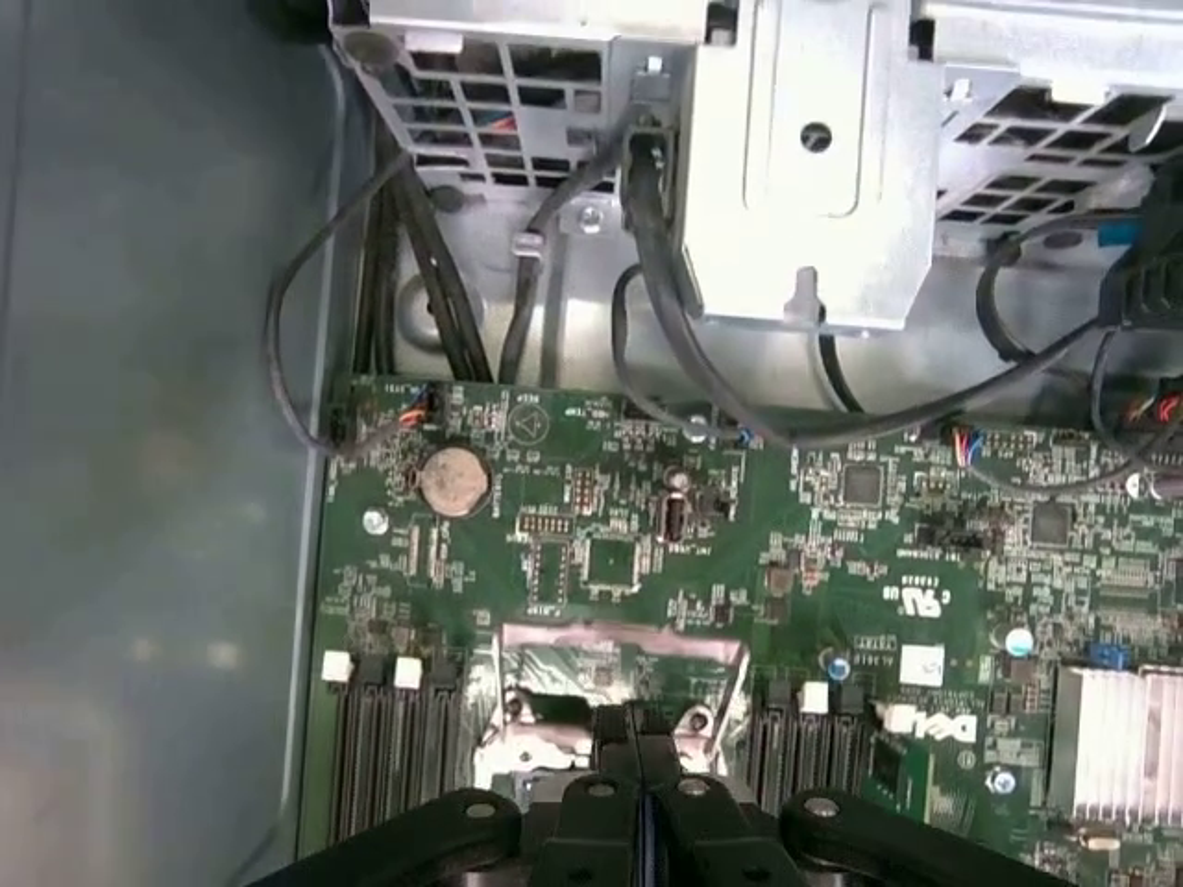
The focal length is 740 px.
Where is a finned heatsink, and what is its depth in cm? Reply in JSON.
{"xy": [1119, 740], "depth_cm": 21.1}
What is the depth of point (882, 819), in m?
0.103
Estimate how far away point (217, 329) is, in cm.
15.4
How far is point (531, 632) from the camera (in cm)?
22.1
